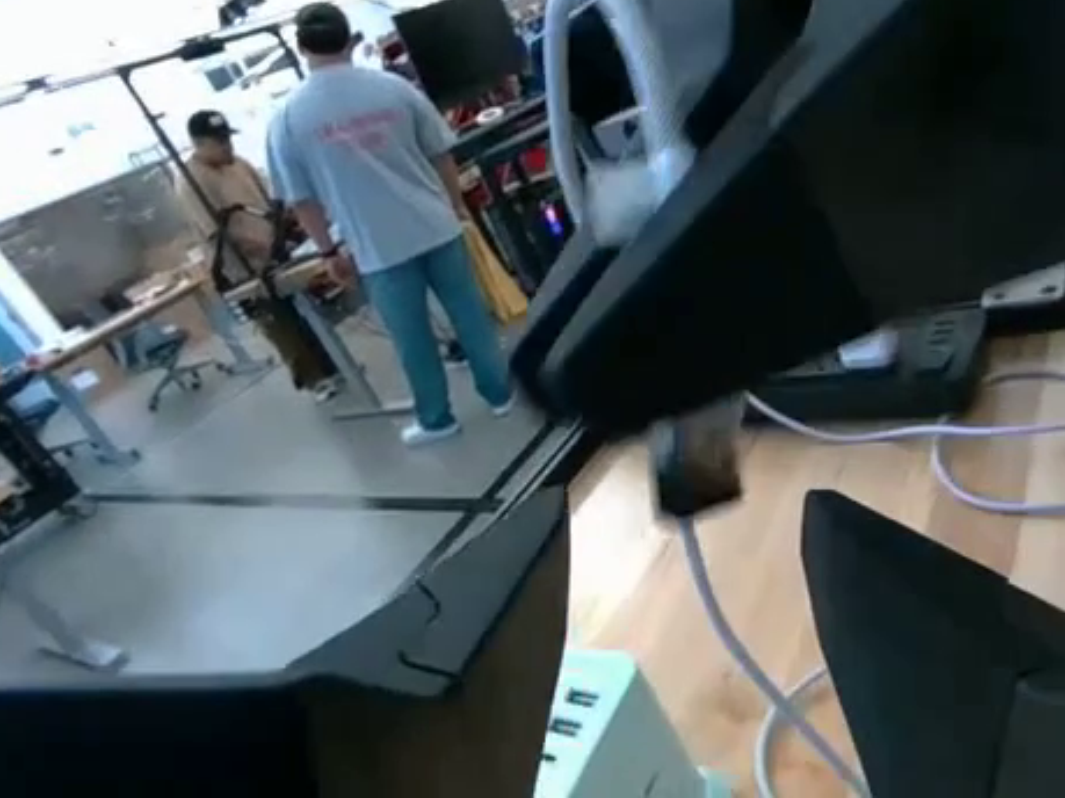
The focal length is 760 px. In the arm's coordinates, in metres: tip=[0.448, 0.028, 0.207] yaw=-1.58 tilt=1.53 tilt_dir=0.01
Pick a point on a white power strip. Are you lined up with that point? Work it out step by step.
White power strip: pixel (611, 750)
Going straight down, the gripper lands at: (693, 517)
Offset right in the picture ≈ -0.071 m
Offset up in the picture ≈ 0.092 m, after correcting for the viewing angle (in raw pixels, the point is below the landing spot)
Picture right, in the arm's axes = (cos(yaw), sin(yaw)) = (cos(-1.58), sin(-1.58)) = (-0.009, -1.000)
Picture up, in the arm's axes = (-sin(yaw), cos(yaw)) = (1.000, -0.009)
Move = offset right × picture right + offset up × picture up = -0.071 × (-0.009, -1.000) + 0.092 × (1.000, -0.009) = (0.093, 0.070) m
New position = tip + move = (0.448, 0.028) + (0.093, 0.070) = (0.541, 0.098) m
Length of the move = √(0.093² + 0.070²) = 0.116 m
Lined up (within 0.02 m)? 0.116 ≥ 0.02, so no
